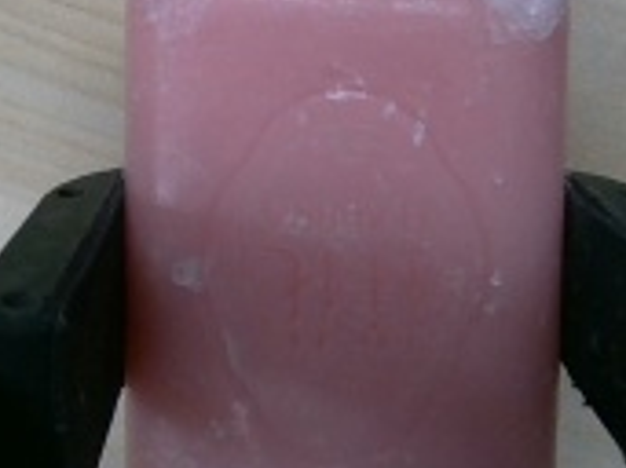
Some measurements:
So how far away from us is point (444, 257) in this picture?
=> Point (444, 257) sits about 8.5 cm away.
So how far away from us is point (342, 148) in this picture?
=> Point (342, 148) sits about 8.3 cm away.
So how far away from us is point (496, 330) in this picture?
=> Point (496, 330) sits about 8.6 cm away.
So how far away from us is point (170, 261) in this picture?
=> Point (170, 261) sits about 8.5 cm away.
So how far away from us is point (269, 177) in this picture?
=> Point (269, 177) sits about 8.4 cm away.
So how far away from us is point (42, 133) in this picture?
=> Point (42, 133) sits about 12.8 cm away.
